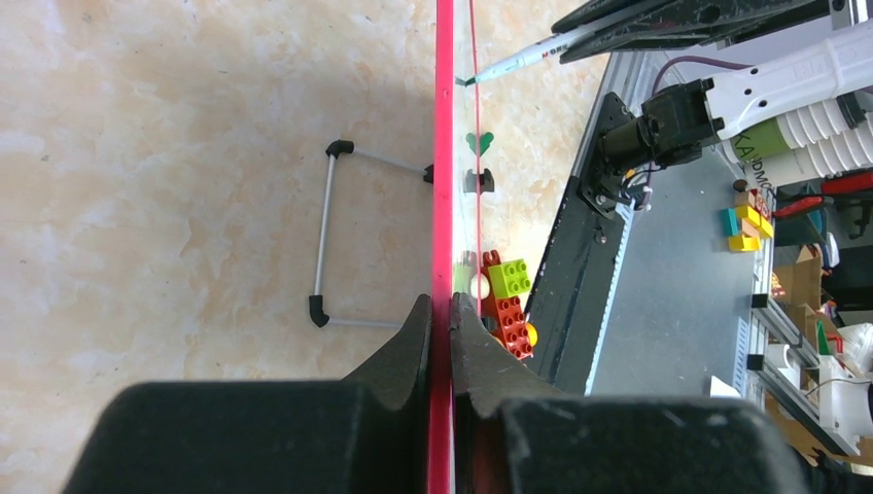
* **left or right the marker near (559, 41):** right
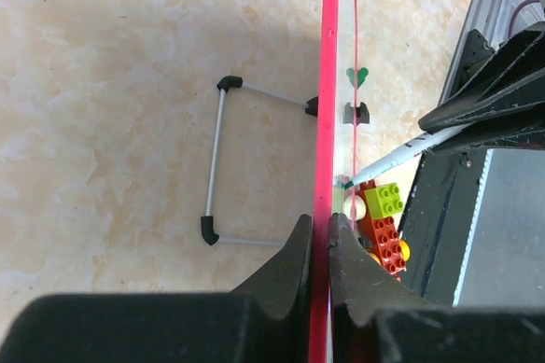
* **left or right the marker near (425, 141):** right
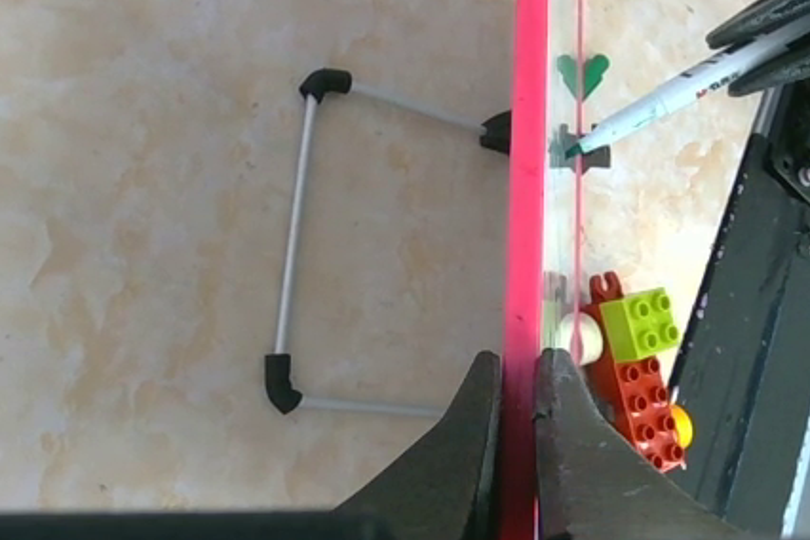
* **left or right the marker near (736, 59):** right
